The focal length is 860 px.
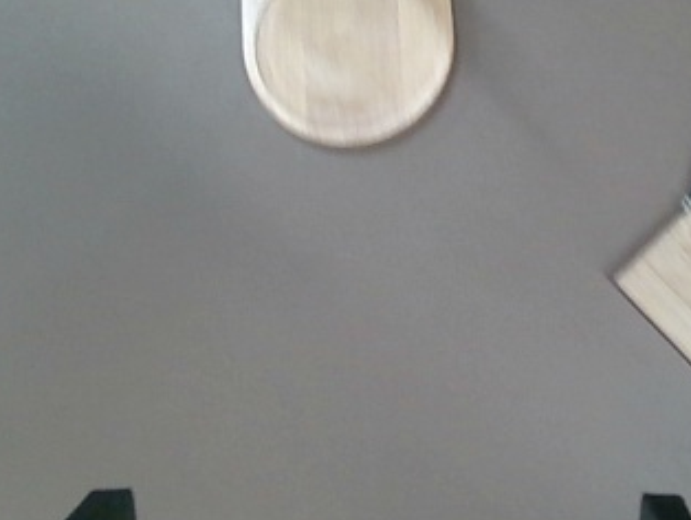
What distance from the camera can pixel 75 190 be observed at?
0.58m

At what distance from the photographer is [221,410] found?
555mm

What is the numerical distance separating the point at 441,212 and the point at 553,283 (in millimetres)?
84

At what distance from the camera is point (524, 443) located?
522mm

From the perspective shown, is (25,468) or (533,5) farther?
(25,468)

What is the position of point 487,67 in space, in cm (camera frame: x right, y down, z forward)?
(9.2, -12.5, 54.2)

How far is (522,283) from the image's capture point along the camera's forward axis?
1.736ft

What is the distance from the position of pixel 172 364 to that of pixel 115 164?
0.14 meters

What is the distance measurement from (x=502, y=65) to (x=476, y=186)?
0.08 metres

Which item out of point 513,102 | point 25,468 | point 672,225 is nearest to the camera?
point 672,225

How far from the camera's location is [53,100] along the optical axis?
59.0 cm

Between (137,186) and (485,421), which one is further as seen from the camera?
(137,186)

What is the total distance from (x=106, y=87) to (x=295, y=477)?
11.19 inches

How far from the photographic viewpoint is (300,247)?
0.55m

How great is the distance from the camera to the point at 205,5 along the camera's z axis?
0.58m

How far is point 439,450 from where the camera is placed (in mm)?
531

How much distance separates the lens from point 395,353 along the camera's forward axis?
1.770 ft

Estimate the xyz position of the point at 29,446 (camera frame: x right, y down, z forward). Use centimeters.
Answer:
(-20.0, 11.8, 57.5)

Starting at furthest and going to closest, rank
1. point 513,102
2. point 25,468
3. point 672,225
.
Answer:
point 25,468 → point 513,102 → point 672,225

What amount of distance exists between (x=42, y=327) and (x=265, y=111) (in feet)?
0.66

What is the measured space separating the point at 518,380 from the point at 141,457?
9.55 inches

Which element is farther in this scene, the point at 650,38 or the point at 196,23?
the point at 196,23

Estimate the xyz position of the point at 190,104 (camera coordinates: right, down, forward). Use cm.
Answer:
(-10.1, -10.3, 57.4)
